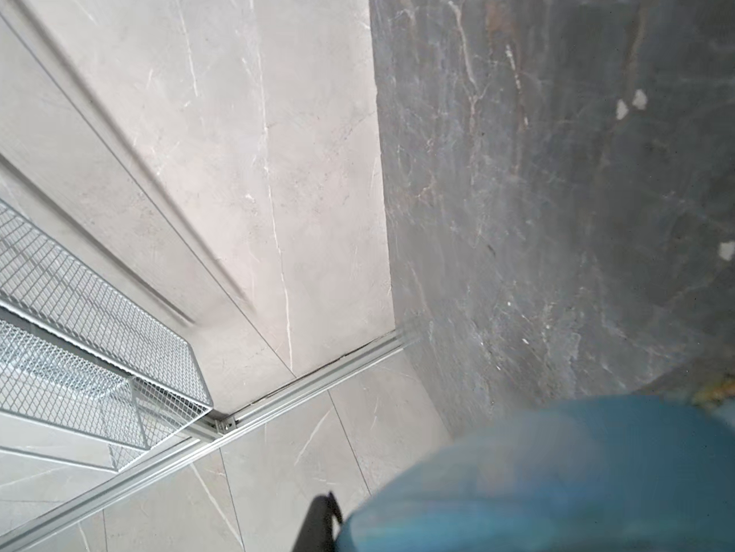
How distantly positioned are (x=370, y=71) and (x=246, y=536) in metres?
0.757

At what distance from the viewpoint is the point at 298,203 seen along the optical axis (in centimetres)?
44.4

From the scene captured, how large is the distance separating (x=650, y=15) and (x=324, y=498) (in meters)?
0.155

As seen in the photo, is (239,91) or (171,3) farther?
(239,91)

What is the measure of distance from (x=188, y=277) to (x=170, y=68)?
9.03 inches

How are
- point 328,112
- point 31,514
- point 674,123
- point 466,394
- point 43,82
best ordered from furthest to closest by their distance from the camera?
point 31,514, point 466,394, point 328,112, point 43,82, point 674,123

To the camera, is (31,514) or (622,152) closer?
(622,152)

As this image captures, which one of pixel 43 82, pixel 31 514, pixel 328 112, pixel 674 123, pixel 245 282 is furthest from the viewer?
pixel 31 514

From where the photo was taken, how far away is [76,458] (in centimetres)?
62.7

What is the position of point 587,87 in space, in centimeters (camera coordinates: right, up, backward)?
(8.1, 6.4, -14.6)

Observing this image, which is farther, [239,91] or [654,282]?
[239,91]

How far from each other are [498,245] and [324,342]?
0.532 metres

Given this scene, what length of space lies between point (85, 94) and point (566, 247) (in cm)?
33.2

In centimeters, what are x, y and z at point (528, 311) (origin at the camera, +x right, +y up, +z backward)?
(10.3, -2.2, -24.9)

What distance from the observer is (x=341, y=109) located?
381 mm

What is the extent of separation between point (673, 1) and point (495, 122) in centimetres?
9.5

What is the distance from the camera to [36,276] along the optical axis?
1.189 ft

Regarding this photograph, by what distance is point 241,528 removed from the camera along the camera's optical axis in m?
0.709

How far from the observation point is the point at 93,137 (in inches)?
11.90

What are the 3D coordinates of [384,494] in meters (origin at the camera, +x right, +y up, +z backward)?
(0.004, -0.043, -0.080)

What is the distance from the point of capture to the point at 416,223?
1.257 ft

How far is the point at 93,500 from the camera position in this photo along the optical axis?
2.434 ft

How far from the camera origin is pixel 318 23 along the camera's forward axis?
315 millimetres
